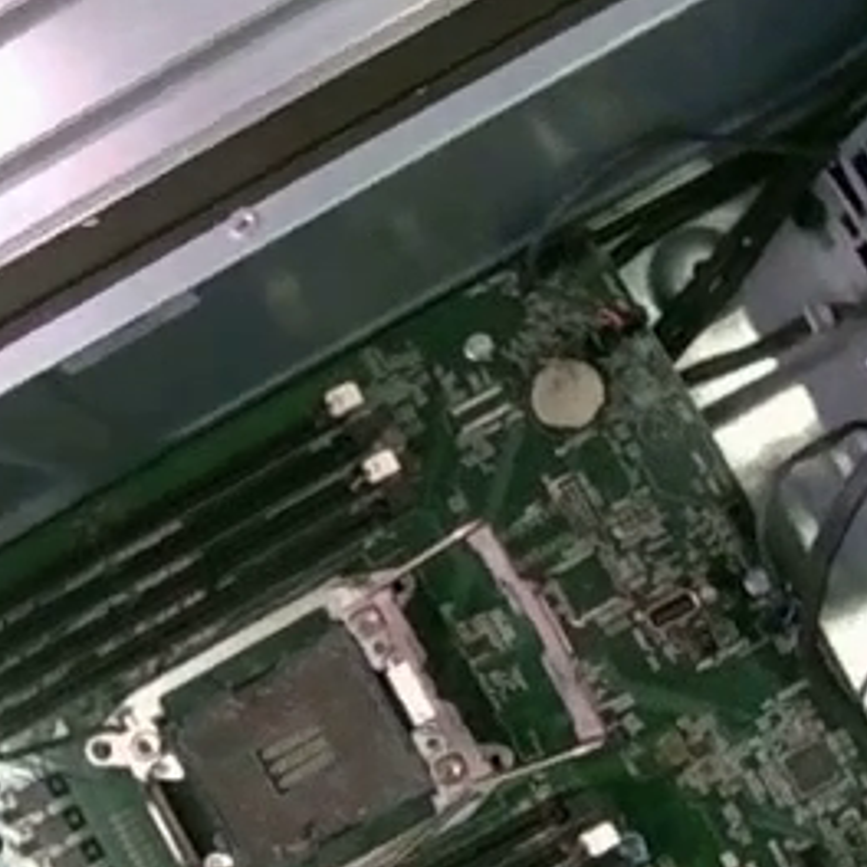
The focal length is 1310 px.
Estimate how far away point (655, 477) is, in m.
0.364
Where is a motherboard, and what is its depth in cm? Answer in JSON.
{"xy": [428, 635], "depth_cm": 36.5}
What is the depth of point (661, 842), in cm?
36.2
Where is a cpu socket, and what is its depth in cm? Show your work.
Position in the image: (303, 750)
Endpoints: (161, 840), (549, 618)
Size in pixels = sqrt((549 - 161)^2 + (840 - 618)^2) = 447 px
Physical size ≈ 12.3 cm
Distance from the camera = focal length * physical size / size in pixels = 1310 * 12.3 / 447 = 36.0 cm
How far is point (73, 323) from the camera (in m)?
0.215
